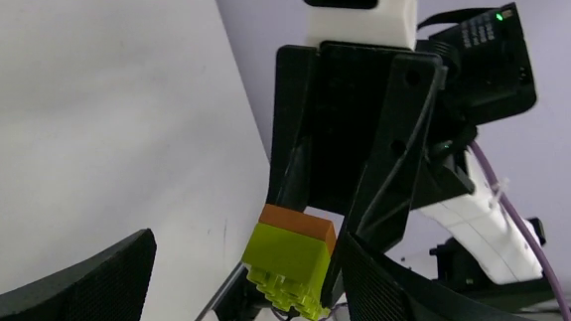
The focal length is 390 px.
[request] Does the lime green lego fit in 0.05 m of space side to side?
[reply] Yes.
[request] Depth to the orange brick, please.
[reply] Its depth is about 0.168 m.
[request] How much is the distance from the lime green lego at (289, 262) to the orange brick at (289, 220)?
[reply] It comes to 0.019 m.
